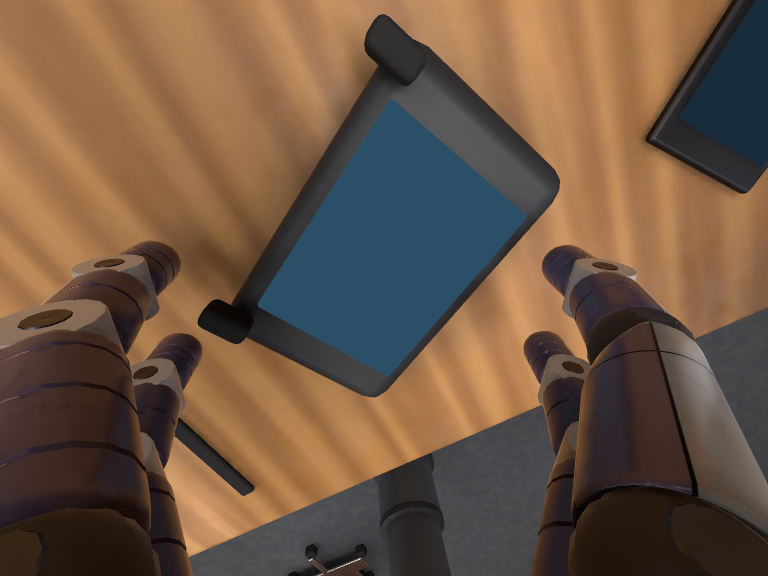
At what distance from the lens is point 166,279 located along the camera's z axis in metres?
0.17

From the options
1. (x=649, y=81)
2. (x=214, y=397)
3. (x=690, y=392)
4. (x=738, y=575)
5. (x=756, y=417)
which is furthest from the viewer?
(x=756, y=417)

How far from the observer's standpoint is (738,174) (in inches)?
10.14

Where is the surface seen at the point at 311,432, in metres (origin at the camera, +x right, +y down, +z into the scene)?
(-0.075, 0.150, 0.337)

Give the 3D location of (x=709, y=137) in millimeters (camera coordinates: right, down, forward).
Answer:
(244, -113, 244)

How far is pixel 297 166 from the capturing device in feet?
0.77

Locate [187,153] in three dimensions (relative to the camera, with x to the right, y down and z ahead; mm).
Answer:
(-135, -93, 224)

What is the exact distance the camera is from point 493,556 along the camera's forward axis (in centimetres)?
180.9

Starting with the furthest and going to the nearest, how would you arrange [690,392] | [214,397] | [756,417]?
1. [756,417]
2. [214,397]
3. [690,392]

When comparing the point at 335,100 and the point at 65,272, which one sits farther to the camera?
the point at 65,272

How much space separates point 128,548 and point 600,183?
32.1 cm

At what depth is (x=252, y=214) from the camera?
0.801 ft

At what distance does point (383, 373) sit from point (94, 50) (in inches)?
10.89

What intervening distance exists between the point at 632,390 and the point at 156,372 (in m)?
0.20

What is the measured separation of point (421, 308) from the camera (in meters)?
0.23

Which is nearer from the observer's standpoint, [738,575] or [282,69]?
[738,575]

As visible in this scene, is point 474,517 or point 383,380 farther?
point 474,517

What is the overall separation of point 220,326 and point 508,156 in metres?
0.20

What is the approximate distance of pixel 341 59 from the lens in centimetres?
21.0

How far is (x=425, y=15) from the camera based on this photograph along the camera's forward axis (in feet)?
0.67

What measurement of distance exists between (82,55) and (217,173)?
95 millimetres

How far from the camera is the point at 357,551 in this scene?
63.86 inches

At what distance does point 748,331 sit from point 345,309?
1861mm
